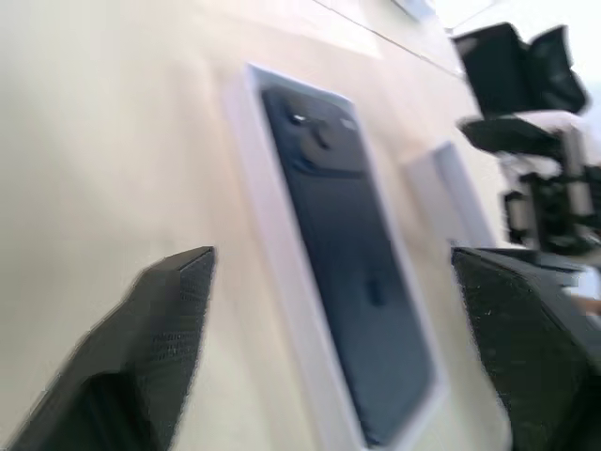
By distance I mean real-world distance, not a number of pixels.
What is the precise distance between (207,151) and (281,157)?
3.2cm

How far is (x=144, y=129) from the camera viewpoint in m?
0.14

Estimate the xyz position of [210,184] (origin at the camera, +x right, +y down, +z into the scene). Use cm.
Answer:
(-3.6, -1.8, 15.1)

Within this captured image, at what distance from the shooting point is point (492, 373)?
8.0cm

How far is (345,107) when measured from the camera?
22.8 centimetres

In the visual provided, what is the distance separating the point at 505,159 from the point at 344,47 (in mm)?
157

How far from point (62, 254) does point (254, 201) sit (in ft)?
0.26

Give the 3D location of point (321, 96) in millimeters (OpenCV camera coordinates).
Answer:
(12, -74, 208)

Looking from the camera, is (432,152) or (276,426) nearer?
(276,426)

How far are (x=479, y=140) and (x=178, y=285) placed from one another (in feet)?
0.69

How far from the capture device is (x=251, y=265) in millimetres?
152

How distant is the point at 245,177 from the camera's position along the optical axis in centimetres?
16.6

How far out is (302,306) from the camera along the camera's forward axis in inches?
5.99

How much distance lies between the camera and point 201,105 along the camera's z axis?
16.0 centimetres

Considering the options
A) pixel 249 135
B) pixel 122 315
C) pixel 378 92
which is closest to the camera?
pixel 122 315

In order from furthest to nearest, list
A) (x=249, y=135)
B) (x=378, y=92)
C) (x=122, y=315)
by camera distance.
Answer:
(x=378, y=92), (x=249, y=135), (x=122, y=315)

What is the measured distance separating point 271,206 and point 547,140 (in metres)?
0.18

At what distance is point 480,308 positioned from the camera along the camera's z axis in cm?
8.7

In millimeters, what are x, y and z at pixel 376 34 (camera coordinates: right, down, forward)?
(78, -200, 376)

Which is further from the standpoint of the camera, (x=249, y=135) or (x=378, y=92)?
(x=378, y=92)

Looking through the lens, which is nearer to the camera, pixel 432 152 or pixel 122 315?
pixel 122 315

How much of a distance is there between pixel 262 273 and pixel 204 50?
10.9 centimetres

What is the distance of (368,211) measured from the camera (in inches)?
8.22
